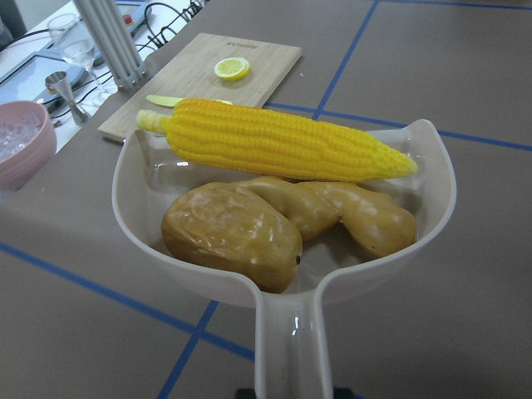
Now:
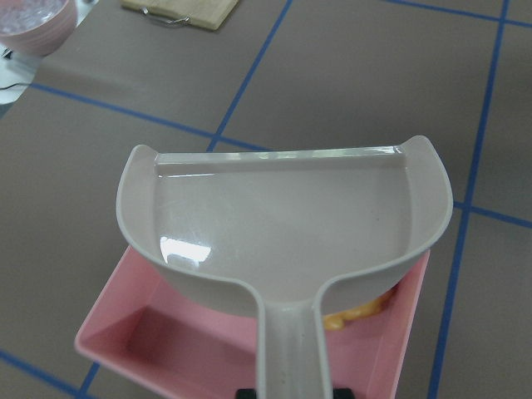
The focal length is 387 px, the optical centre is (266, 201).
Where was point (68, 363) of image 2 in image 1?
out of view
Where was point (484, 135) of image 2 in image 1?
out of view
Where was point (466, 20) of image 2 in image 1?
out of view
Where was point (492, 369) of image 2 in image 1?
out of view
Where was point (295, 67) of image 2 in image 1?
hidden
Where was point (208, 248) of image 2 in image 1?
out of view
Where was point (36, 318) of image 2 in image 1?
out of view
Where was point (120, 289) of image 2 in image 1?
out of view
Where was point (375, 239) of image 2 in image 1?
out of view
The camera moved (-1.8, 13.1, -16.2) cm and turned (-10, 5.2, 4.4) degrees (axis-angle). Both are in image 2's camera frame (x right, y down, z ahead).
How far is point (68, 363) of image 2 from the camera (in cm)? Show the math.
In image 1: out of view, so can't triangulate
Depth ≈ 50.0 cm
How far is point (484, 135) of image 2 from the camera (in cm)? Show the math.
In image 1: out of view, so can't triangulate
Depth ≈ 59.6 cm
